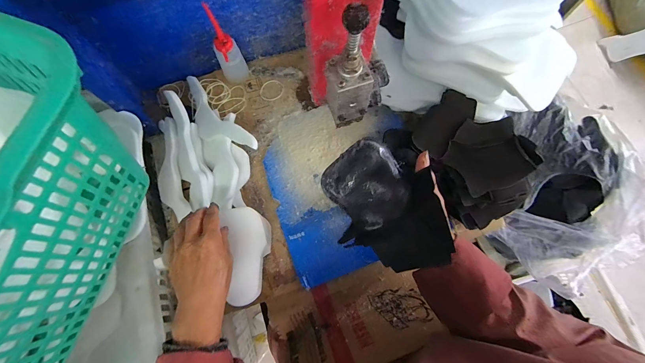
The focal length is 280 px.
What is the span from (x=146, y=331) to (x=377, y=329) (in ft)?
1.19

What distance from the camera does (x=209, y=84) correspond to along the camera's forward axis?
60.3 centimetres

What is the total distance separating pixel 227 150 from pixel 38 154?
32.1 centimetres

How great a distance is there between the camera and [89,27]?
1.516 feet

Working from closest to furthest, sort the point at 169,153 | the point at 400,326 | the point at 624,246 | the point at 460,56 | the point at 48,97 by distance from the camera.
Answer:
the point at 48,97 < the point at 460,56 < the point at 400,326 < the point at 169,153 < the point at 624,246

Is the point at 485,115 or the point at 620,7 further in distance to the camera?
the point at 620,7

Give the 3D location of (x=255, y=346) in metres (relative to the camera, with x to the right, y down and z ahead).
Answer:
(-0.237, 0.580, 0.988)

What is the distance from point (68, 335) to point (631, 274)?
5.575ft

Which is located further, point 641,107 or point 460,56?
point 641,107

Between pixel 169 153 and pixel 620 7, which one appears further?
pixel 620 7

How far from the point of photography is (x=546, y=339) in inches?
12.52

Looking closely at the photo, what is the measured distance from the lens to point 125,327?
457 millimetres

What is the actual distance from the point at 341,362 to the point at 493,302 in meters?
0.25

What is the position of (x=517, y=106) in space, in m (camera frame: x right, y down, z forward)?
(0.351, -0.135, 0.505)

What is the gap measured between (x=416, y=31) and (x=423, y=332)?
18.88 inches

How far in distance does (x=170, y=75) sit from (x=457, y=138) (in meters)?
0.59

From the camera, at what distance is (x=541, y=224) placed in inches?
29.24

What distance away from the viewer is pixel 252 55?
613 millimetres

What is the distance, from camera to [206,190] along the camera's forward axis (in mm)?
489

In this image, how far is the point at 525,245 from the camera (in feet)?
2.56

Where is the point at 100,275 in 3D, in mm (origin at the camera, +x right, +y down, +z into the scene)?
(-273, 115, 345)

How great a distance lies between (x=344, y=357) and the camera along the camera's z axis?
0.45 metres

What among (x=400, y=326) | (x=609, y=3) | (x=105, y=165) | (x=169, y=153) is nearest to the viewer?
(x=105, y=165)
